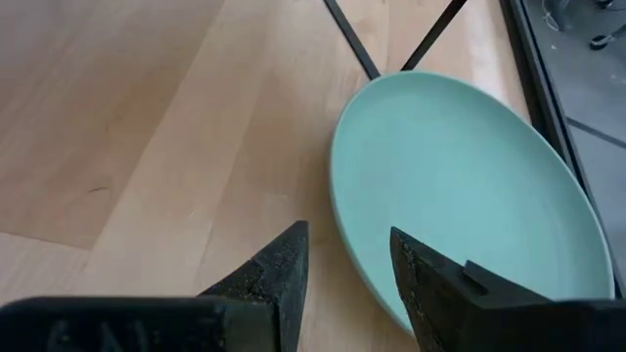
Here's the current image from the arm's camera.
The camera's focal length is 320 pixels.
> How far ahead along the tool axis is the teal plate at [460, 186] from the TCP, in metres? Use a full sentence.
For the fingertips to be even with the teal plate at [460, 186], the arm must advance 0.106 metres.
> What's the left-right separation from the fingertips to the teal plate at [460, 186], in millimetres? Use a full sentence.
For the fingers to line up with the teal plate at [460, 186], the hand should shift 89 millimetres right.
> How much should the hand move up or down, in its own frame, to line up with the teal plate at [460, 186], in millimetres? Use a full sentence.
In the gripper's own frame, the vertical correction needed to align with the teal plate at [460, 186] is 26 millimetres down.
